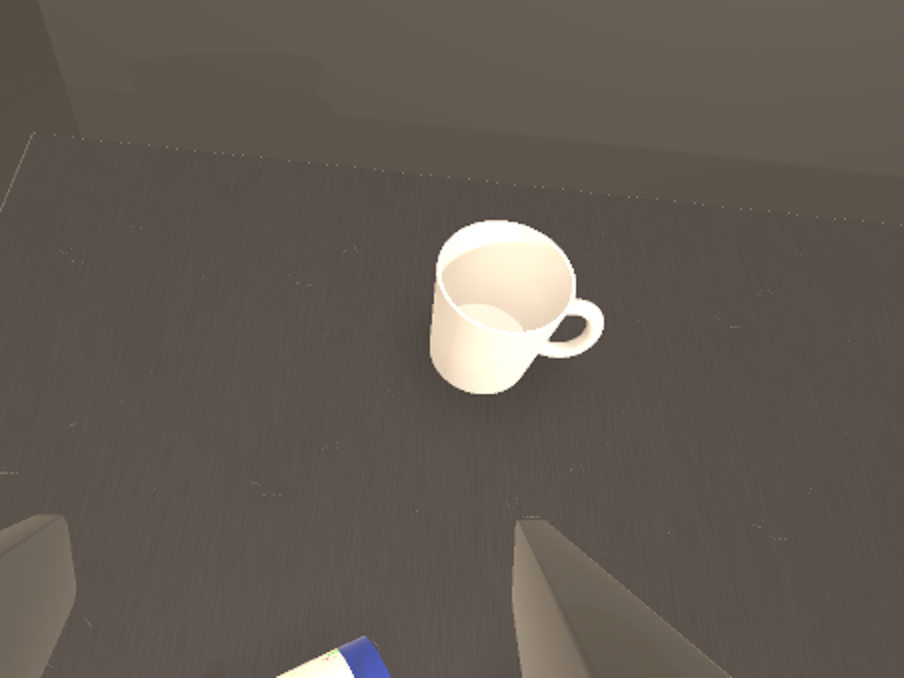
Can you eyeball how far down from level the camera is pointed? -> 57 degrees
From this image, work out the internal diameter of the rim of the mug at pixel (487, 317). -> 8 cm
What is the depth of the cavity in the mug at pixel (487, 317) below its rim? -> 8 cm
